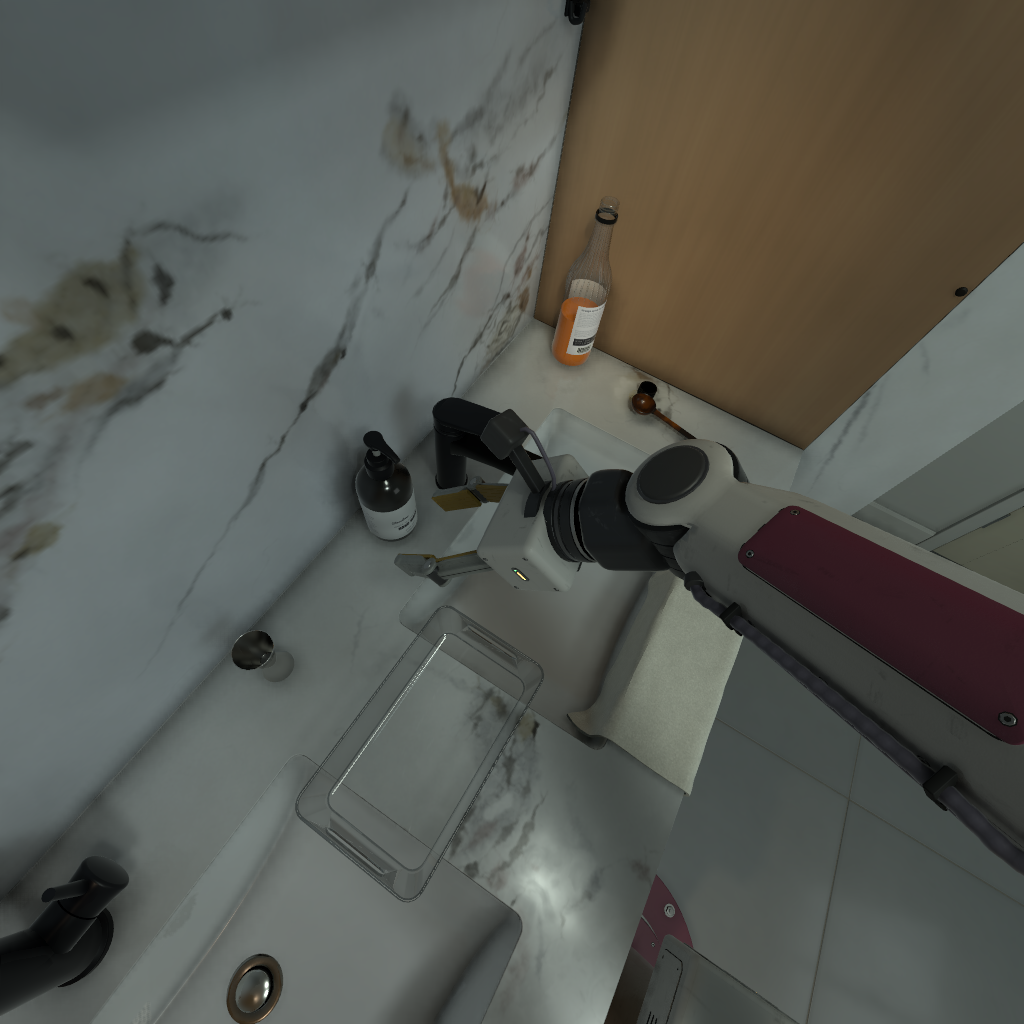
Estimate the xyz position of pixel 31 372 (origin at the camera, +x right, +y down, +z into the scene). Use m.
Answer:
(-0.276, -0.080, 0.276)

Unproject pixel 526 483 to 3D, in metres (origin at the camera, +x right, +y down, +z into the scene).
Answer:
(0.011, -0.021, 0.363)

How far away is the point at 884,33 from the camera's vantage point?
47.6 cm

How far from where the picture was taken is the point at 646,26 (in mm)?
563

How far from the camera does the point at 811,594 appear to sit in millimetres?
199

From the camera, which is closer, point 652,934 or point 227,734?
point 227,734

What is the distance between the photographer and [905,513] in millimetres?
1722

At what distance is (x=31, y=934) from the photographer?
0.402 meters

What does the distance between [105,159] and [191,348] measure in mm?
121

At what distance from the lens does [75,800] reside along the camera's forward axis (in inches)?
19.47

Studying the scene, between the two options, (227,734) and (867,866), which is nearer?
(227,734)

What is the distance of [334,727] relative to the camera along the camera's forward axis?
1.892ft

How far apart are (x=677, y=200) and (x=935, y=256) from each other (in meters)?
0.322

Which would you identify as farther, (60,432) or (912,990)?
(912,990)

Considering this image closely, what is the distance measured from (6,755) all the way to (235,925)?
0.375 meters

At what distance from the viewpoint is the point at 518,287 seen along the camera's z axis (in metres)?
0.825

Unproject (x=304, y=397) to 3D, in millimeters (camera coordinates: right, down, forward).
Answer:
(-211, -117, 490)

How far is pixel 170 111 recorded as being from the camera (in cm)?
27.2

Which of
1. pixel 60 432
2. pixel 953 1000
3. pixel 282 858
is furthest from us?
pixel 953 1000

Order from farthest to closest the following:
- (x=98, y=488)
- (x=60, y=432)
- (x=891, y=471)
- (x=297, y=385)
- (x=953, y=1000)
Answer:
(x=953, y=1000), (x=891, y=471), (x=297, y=385), (x=98, y=488), (x=60, y=432)

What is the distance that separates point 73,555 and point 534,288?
788mm

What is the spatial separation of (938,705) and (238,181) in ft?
1.521

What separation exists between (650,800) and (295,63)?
75.4 centimetres
